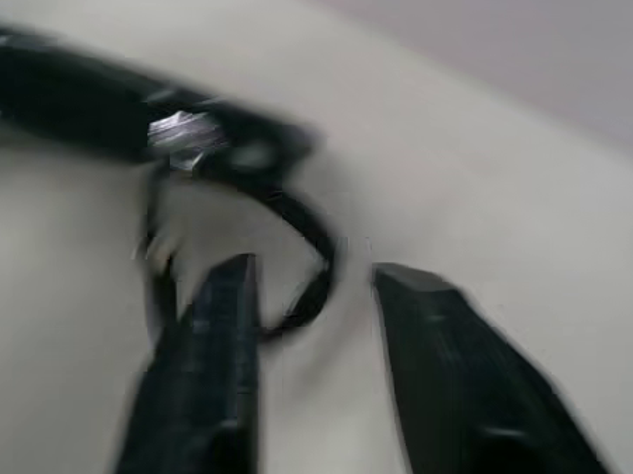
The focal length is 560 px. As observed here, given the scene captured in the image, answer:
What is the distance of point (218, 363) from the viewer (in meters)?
0.07

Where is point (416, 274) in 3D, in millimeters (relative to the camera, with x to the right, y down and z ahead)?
(17, 6, 97)

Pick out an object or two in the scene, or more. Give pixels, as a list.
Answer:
- strap [324,244]

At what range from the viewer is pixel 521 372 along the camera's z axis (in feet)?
0.24

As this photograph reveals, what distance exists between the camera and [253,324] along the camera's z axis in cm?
7.5

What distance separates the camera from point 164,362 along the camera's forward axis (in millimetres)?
67

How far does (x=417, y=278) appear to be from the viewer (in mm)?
93

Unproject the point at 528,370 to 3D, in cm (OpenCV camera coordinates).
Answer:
(2.7, 1.7, 7.3)

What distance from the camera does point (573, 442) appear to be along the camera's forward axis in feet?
0.23

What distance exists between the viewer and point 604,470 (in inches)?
2.69

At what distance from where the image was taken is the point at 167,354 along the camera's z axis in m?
0.07
